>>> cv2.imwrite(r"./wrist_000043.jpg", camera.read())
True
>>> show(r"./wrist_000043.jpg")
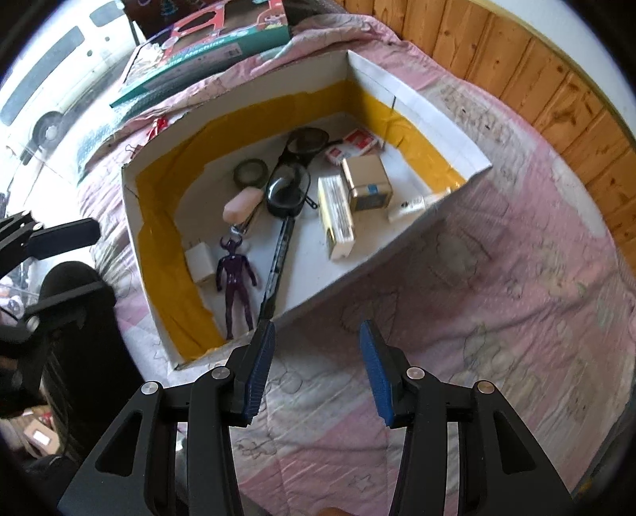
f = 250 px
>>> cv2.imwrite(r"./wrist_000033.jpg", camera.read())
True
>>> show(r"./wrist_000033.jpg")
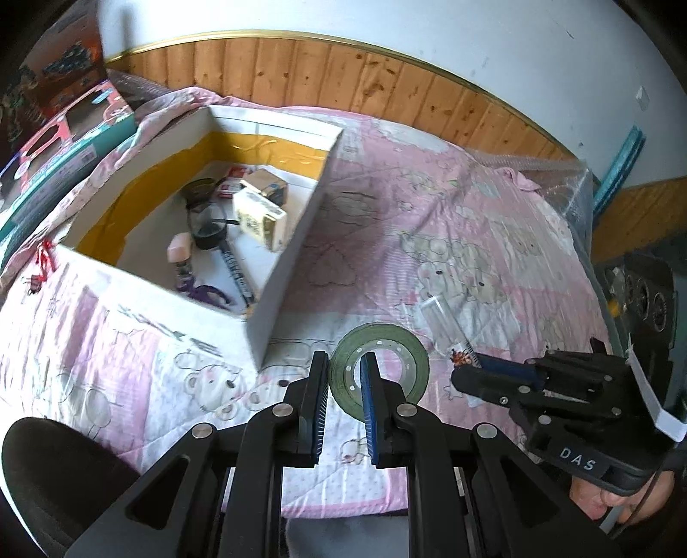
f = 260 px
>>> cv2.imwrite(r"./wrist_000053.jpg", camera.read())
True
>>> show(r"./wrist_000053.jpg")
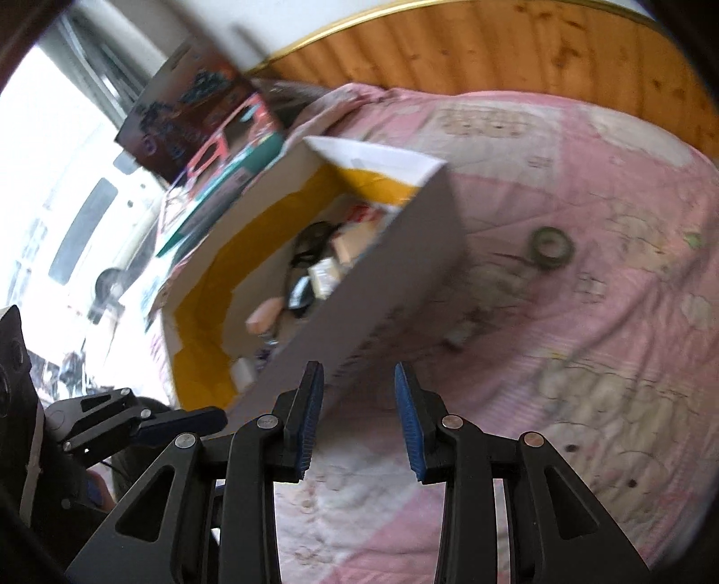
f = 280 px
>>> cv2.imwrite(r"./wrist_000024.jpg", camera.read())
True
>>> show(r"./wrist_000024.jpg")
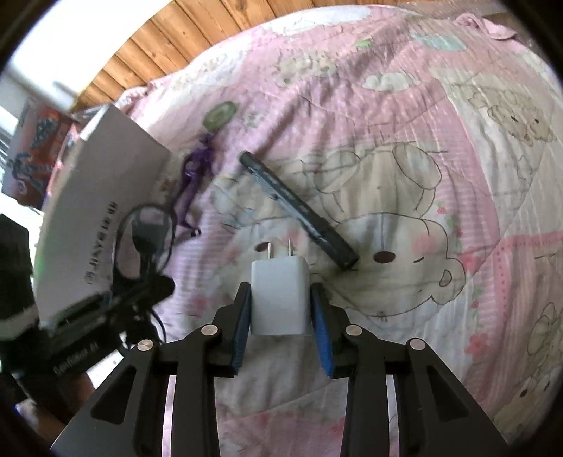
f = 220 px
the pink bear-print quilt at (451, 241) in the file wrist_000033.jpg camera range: 43cm.
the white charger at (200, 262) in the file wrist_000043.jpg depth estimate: 26cm.
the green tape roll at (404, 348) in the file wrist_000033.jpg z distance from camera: 12cm.
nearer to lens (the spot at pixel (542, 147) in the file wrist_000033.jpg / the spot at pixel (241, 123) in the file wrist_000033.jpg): The spot at pixel (241, 123) in the file wrist_000033.jpg.
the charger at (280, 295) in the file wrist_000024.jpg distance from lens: 11cm.
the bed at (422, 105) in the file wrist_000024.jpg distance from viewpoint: 14cm.
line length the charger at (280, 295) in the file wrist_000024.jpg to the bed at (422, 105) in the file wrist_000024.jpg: 20cm.
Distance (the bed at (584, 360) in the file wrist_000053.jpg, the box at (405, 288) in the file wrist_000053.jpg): 18cm.
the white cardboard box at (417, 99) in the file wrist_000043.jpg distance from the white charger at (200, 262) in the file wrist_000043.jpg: 30cm.
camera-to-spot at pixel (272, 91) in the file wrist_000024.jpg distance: 22cm.
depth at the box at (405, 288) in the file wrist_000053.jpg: 23cm.
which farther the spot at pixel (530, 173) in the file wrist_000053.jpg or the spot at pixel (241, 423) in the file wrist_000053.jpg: The spot at pixel (530, 173) in the file wrist_000053.jpg.
